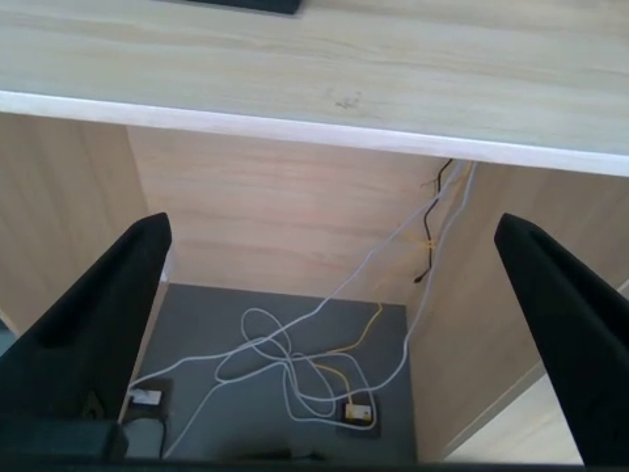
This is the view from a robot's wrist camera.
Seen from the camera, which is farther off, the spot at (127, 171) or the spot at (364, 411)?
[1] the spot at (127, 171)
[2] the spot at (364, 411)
[2]
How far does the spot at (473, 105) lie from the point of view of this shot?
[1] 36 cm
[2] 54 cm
[1]
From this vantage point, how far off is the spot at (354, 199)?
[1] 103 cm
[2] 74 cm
[1]
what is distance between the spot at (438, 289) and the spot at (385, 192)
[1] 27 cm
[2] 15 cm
[1]
